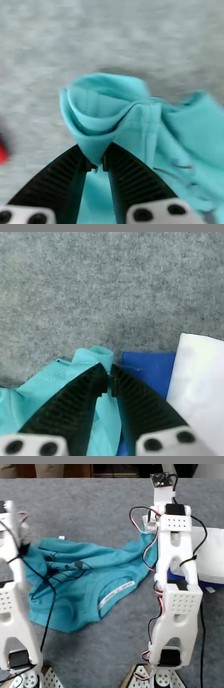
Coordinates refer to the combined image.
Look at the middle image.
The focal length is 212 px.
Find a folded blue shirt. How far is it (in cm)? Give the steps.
Pixel: (147, 369)
Edges: (120, 365), (170, 376)
Size in pixels = sqrt((170 - 120)^2 + (376 - 365)^2) = 51 px
True size: about 4.0 cm
Distance from the camera = focal length * true size / size in pixels = 212 * 4.0 / 51 = 16.6 cm
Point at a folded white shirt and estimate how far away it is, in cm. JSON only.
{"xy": [221, 391], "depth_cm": 15.3}
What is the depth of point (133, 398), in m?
0.105
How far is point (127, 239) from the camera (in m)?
0.173
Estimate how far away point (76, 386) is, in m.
0.110
